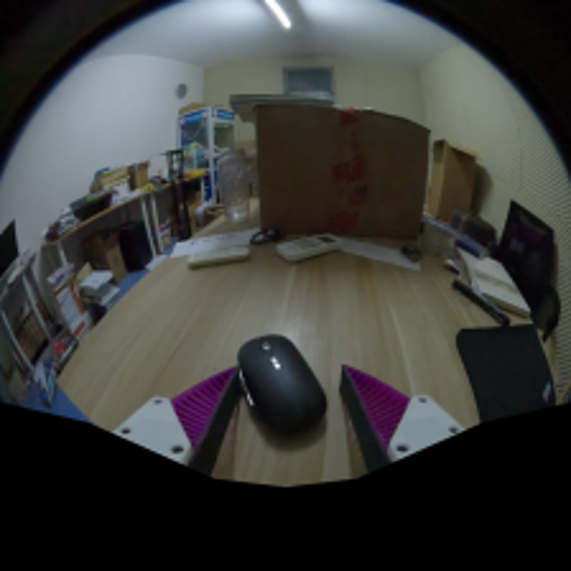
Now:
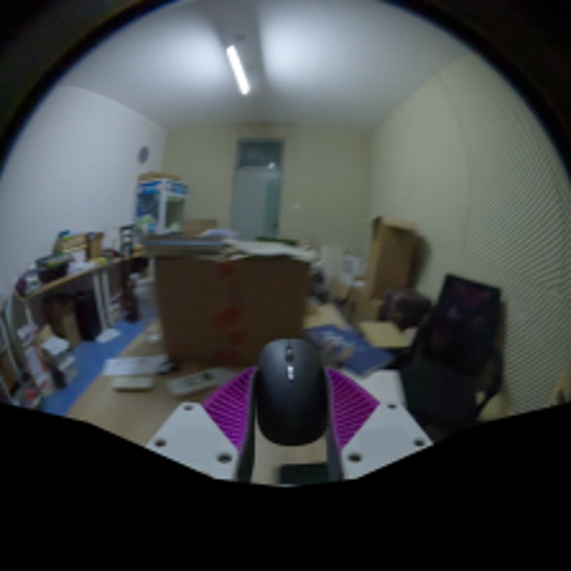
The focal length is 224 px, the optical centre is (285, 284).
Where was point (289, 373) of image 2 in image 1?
moved
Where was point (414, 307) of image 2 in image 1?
[480, 232]
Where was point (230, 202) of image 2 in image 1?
hidden
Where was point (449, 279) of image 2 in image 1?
[513, 207]
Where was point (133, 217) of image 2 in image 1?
[179, 147]
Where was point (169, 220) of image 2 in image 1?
[218, 145]
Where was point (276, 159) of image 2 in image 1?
[327, 84]
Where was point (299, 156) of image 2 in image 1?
[350, 82]
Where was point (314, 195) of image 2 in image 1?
hidden
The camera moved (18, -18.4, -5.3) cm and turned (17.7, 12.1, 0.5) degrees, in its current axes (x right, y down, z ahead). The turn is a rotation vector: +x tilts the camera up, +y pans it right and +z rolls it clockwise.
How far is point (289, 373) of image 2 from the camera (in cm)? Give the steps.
Same point in image 1: it moved, so can't triangulate
Estimated depth ≈ 13.7 cm
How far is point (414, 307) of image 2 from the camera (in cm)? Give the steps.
Same point in image 1: (480, 232)
Lens distortion: too large to triangulate
Estimated depth ≈ 154.6 cm
